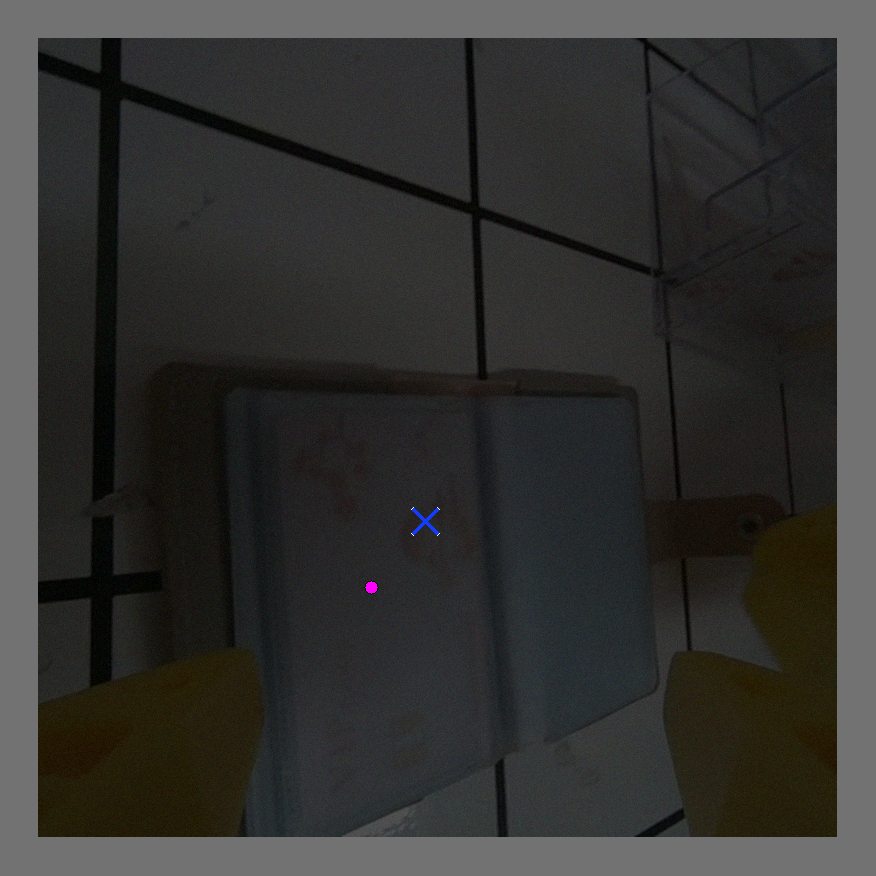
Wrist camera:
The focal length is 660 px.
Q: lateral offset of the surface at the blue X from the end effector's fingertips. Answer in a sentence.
The lateral shift required before the jaws line up with the surface at the blue X is 0.9 cm left.
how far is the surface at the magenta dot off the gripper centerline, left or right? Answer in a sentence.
The off-center distance of the surface at the magenta dot from the gripper centerline is 2.0 cm left.
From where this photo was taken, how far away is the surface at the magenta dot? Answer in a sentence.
Looking through the camera, the surface at the magenta dot is about 14.9 cm away.
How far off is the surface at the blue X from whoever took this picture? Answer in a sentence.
Measured from the camera, the surface at the blue X is 16.0 cm away.
